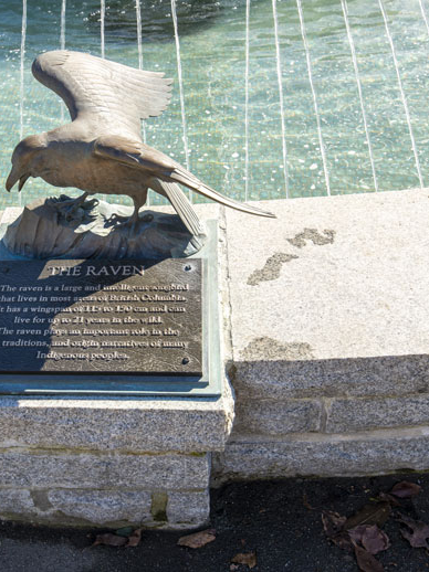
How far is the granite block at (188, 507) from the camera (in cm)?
252.6
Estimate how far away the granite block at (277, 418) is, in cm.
245.1
